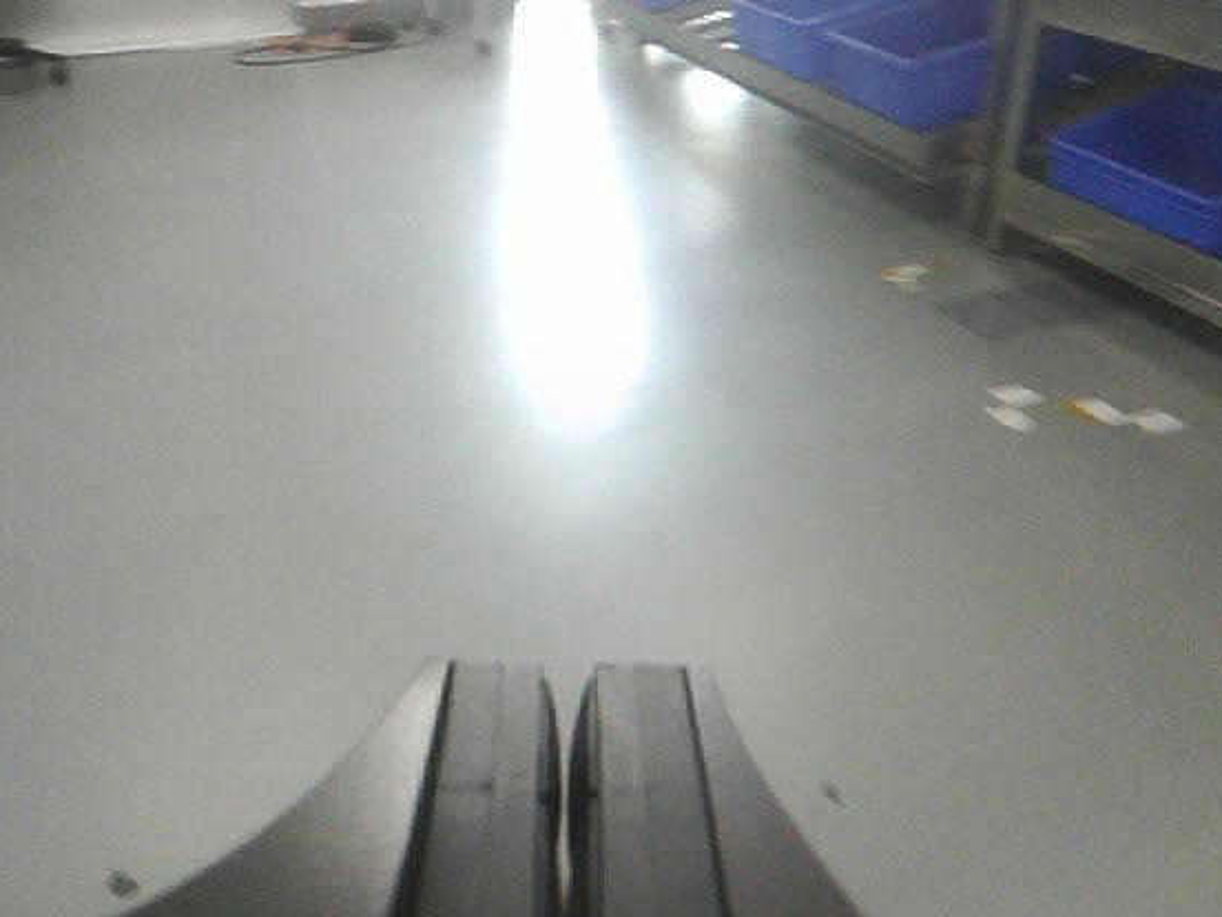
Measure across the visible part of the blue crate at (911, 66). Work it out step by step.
Actual size ≈ 35.8 cm
Edge pixels: (833, 66), (990, 66)
Apparent size = 990 - 833 = 157 px
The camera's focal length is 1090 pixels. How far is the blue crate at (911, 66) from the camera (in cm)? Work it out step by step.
Distance = focal length · actual size / apparent size = 1090 · 35.8 / 157 = 248.5 cm
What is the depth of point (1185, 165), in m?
2.200
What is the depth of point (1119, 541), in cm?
158.4
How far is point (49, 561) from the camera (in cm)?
160.5
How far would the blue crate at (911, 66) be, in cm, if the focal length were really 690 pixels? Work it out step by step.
Distance = focal length · actual size / apparent size = 690 · 35.8 / 157 = 157.3 cm
